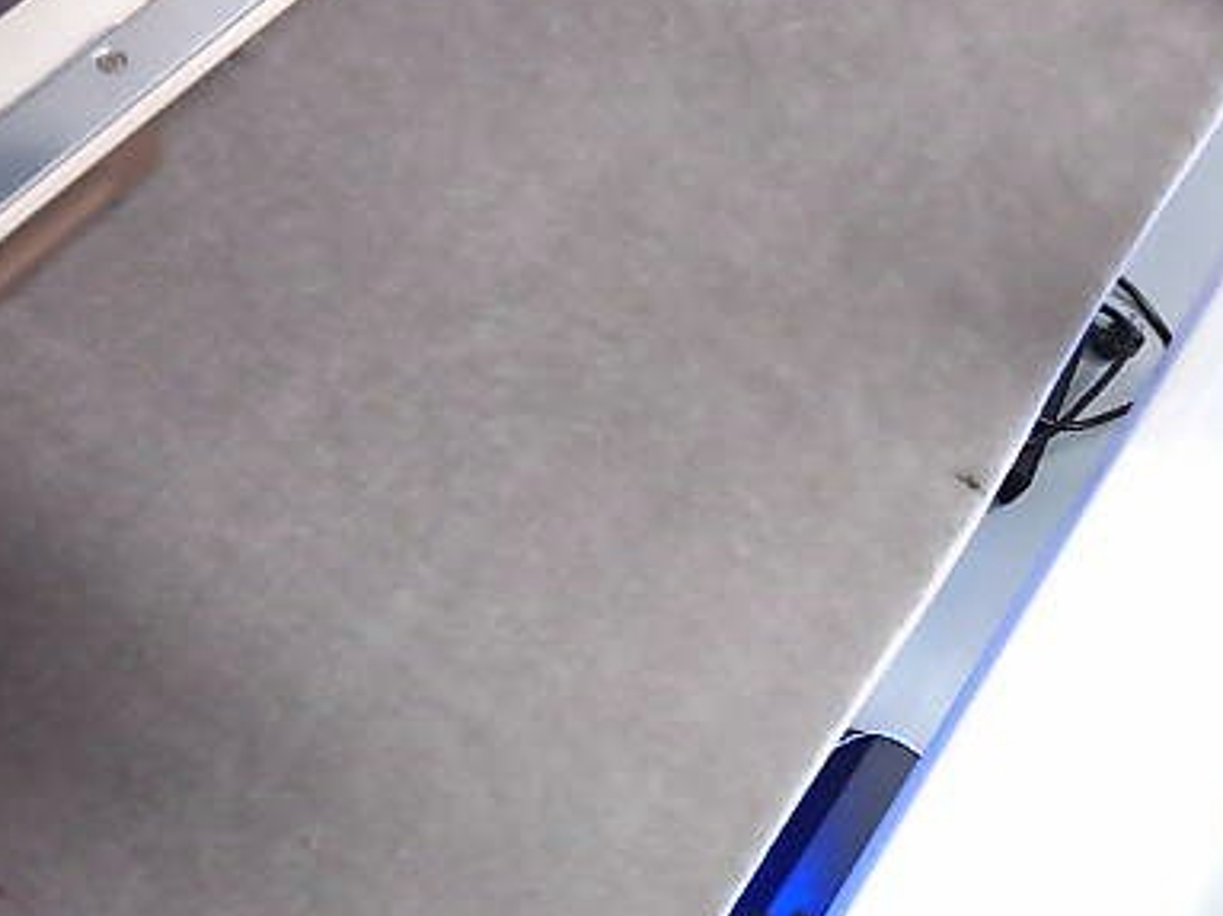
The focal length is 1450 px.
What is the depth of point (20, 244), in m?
0.379
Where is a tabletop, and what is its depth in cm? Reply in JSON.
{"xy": [435, 544], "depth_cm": 38.8}
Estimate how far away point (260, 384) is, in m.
0.387
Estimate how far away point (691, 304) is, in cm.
42.7
